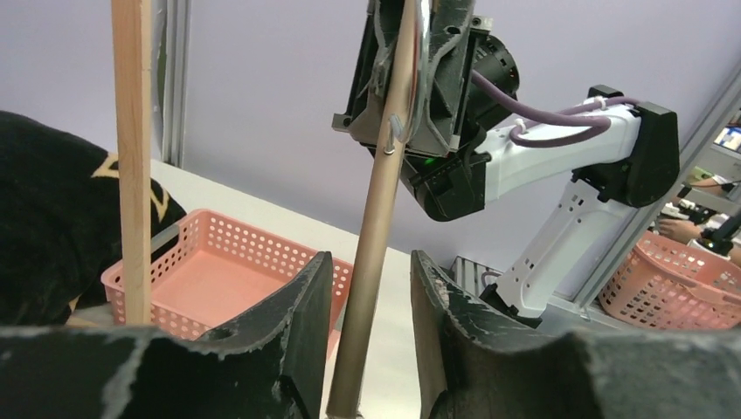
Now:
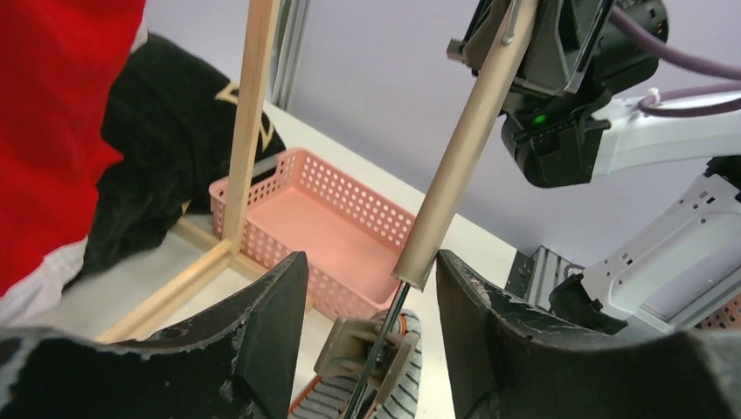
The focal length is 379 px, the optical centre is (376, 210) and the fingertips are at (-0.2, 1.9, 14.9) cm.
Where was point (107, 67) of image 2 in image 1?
out of view
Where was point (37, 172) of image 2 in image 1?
out of view
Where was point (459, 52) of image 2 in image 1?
[344, 126]
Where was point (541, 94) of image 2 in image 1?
[427, 156]
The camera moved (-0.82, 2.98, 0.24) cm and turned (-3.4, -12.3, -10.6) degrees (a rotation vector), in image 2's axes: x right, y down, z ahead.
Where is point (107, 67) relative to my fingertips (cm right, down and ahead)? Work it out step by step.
In image 1: out of view, so can't triangulate
Estimated depth ≈ 20.7 cm
Right of the camera ≈ -14.9 cm
Down from the camera ≈ -7.9 cm
Offset = (right, down, depth) − fingertips = (-14.9, -7.9, 20.7) − (-0.2, 1.9, 14.9) = (-14.7, -9.8, 5.8) cm
Between the fingers? no
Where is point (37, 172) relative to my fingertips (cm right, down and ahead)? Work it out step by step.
In image 1: out of view, so can't triangulate
Estimated depth ≈ 20.1 cm
Right of the camera ≈ -18.3 cm
Down from the camera ≈ -2.1 cm
Offset = (right, down, depth) − fingertips = (-18.3, -2.1, 20.1) − (-0.2, 1.9, 14.9) = (-18.1, -4.0, 5.2) cm
Between the fingers? no
